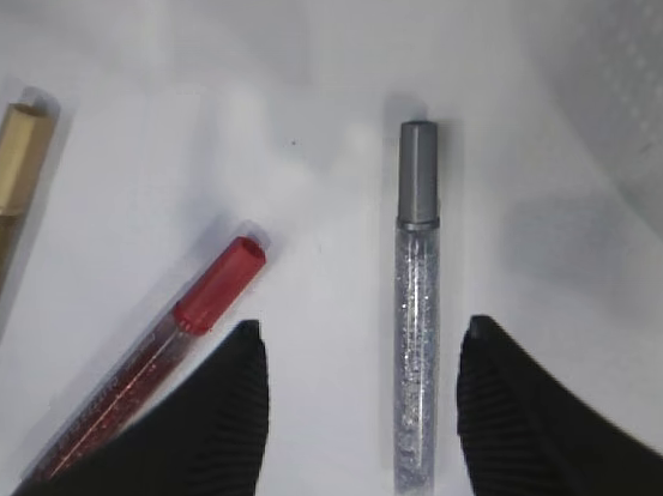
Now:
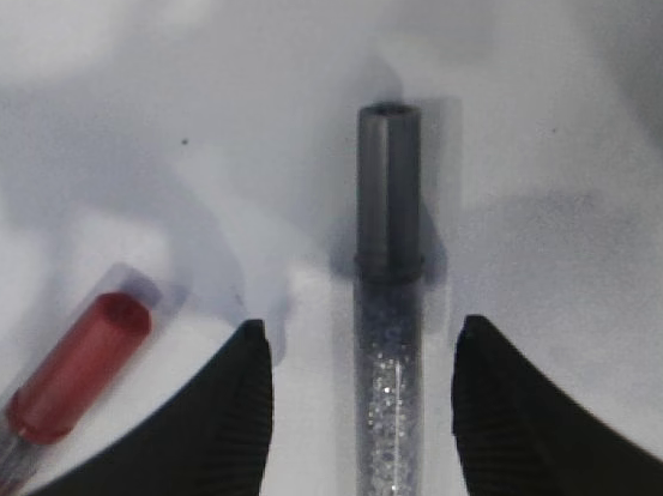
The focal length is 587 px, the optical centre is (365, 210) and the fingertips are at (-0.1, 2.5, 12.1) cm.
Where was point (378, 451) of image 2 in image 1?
[408, 349]
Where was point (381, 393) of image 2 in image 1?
[411, 303]
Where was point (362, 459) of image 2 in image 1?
[398, 356]
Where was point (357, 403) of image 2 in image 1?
[395, 310]
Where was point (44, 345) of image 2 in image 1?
[204, 266]
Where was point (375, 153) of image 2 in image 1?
[410, 148]
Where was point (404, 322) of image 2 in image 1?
[428, 257]
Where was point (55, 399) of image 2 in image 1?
[205, 303]
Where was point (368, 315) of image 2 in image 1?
[404, 251]
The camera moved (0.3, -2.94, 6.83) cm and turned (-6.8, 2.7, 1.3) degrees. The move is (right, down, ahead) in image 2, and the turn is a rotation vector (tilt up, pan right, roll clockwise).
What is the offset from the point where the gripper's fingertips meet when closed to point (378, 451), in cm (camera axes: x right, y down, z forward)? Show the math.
Match in image 1: (408, 349)
Lens distortion: small
Without the rotation = (408, 349) rotated by (6.8, -2.7, -1.3) degrees = (382, 276)
Disparity in y = 276 - 451 = -175 px
Pixels from centre = 276 - 210 = 66 px
Depth = (focal length * move down - pixels from centre * move ahead) / disparity = (587 * (-2.94) - 66 * 6.83) / (-175) = (-1725.78 - 450.78) / (-175) = -2176.56 / (-175) = 12.4 cm
Right of the camera = (x - centre x) * depth / focal length = (378 - 365) * 12.4 / 587 = 0.3 cm
Down from the camera = (y - centre y) * depth / focal length = (451 - 210) * 12.4 / 587 = 5.1 cm
Offset = (right, down, depth) - fingertips = (0.3, 5.1, 12.4) - (-0.1, 2.5, 12.1) = (0.4, 2.6, 0.3) cm
Between the fingers? no
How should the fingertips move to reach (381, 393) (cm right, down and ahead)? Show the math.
Match in image 1: (411, 303)
Lens distortion: small
Without the rotation = (411, 303) rotated by (6.8, -2.7, -1.3) degrees = (384, 232)
Disparity in y = 232 - 393 = -161 px
Pixels from centre = 232 - 210 = 22 px
Depth = (focal length * move down - pixels from centre * move ahead) / disparity = (587 * (-2.94) - 22 * 6.83) / (-161) = (-1725.78 - 150.26) / (-161) = -1876.04 / (-161) = 11.7 cm
Right of the camera = (x - centre x) * depth / focal length = (381 - 365) * 11.7 / 587 = 0.3 cm
Down from the camera = (y - centre y) * depth / focal length = (393 - 210) * 11.7 / 587 = 3.6 cm
Offset = (right, down, depth) - fingertips = (0.3, 3.6, 11.7) - (-0.1, 2.5, 12.1) = (0.4, 1.1, -0.4) cm
Between the fingers? yes
